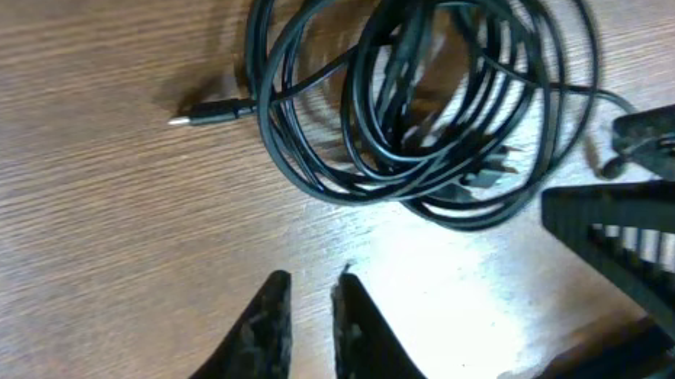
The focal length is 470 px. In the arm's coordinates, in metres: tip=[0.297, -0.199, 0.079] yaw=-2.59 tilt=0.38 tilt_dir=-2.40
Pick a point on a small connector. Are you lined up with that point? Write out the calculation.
Small connector: at (218, 112)
Where the gripper would land: (234, 135)
Error right in the image: about -0.006 m
Error up in the image: about 0.012 m
Image right, in the arm's axes = (cos(yaw), sin(yaw)) = (cos(-2.59), sin(-2.59)) = (-0.852, -0.524)
Image up, in the arm's axes = (-sin(yaw), cos(yaw)) = (0.524, -0.852)
Move = error right * image right + error up * image up = -0.006 * (-0.852, -0.524) + 0.012 * (0.524, -0.852) = (0.011, -0.007) m
New position = tip + move = (0.297, -0.199) + (0.011, -0.007) = (0.308, -0.206) m
Distance to move = sqrt(0.011^2 + (-0.007)^2) = 0.013 m
Lined up (within 0.02 m)? 0.013 < 0.02, so yes
